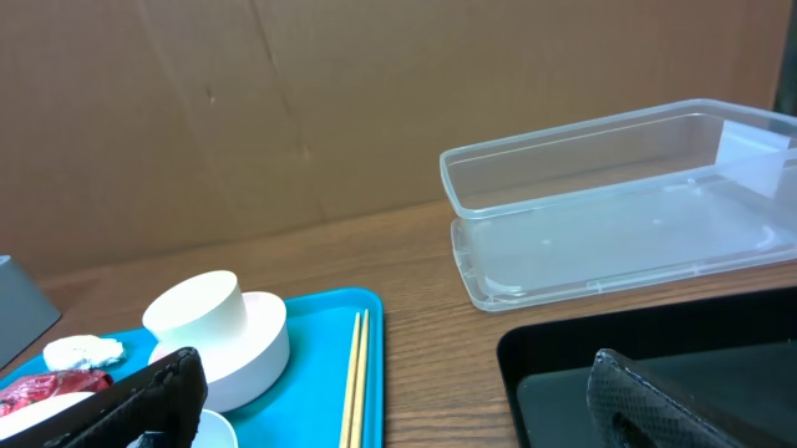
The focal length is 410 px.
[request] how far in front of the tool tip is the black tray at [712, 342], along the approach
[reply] Something like 16 centimetres.
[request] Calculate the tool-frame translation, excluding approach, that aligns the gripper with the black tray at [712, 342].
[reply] You'd move 23 centimetres right and 13 centimetres down.
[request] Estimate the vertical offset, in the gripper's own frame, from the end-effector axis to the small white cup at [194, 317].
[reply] You'd move 12 centimetres down.
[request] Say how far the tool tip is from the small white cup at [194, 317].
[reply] Roughly 27 centimetres.
